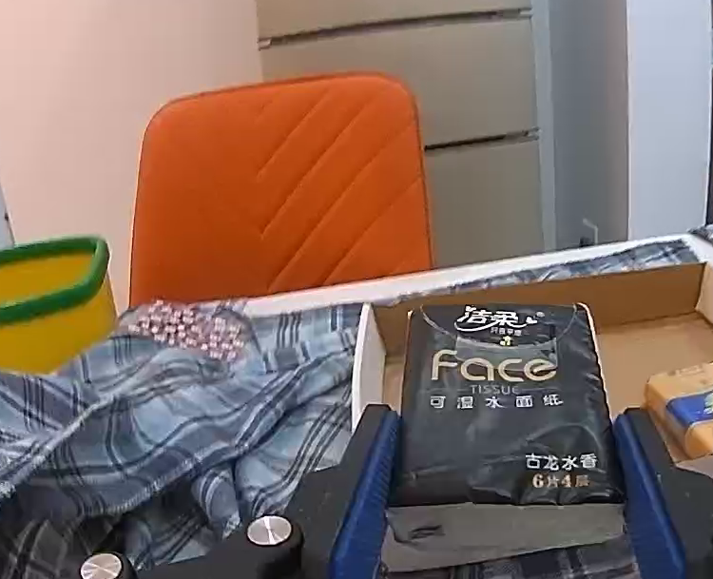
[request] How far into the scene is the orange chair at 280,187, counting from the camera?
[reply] roughly 22.9 inches
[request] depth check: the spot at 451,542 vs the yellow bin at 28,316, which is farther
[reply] the yellow bin at 28,316
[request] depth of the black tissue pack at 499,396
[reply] roughly 4.8 inches
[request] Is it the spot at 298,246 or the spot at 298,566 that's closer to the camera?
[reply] the spot at 298,566
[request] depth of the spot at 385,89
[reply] roughly 20.7 inches
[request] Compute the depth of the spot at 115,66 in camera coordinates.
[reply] roughly 56.5 inches
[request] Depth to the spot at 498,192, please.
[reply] roughly 44.3 inches
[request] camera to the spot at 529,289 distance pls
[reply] roughly 14.4 inches
